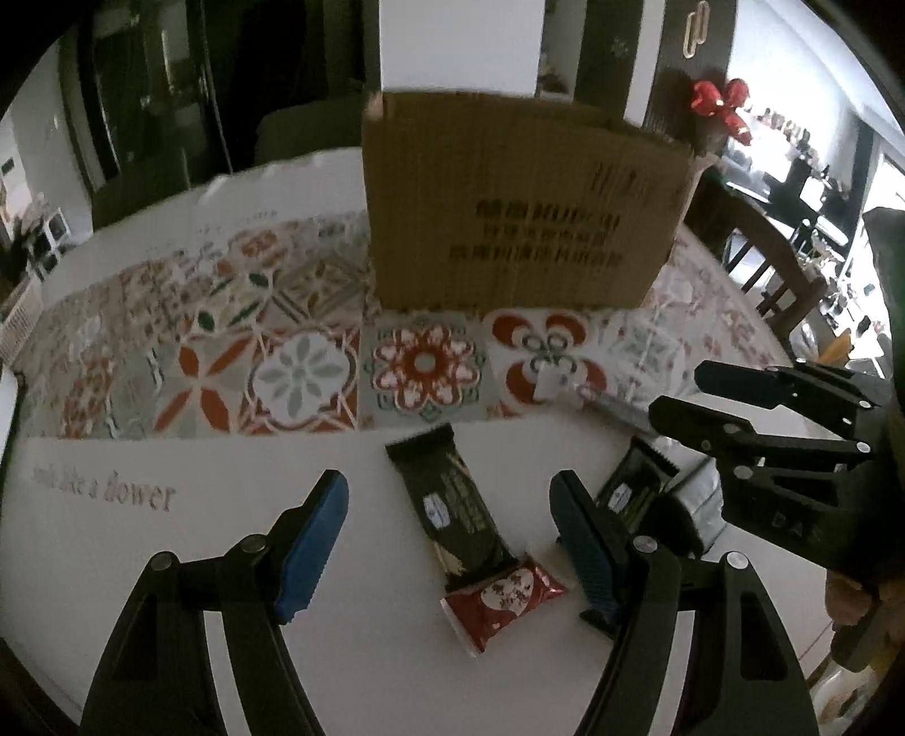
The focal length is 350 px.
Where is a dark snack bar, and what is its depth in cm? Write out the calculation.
Position in the image: (452, 506)
Endpoints: (419, 521), (479, 493)
Span in the image = sqrt((479 - 419)^2 + (521 - 493)^2) = 66 px
Real span: about 3.5 cm
Depth = focal length * real span / span in the image = 350 * 3.5 / 66 = 18.6 cm
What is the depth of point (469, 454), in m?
0.20
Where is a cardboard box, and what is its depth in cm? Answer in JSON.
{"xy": [521, 204], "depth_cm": 19.2}
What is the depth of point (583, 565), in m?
0.08
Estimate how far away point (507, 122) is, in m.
0.15
